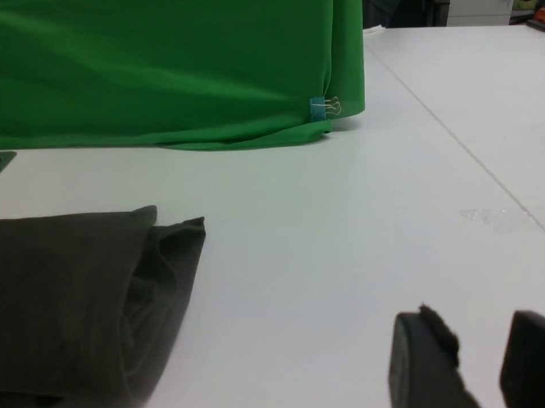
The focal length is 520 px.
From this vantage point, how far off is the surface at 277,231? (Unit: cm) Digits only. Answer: 49.3
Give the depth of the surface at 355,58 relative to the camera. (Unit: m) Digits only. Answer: 0.671
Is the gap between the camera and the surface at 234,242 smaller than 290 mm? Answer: no
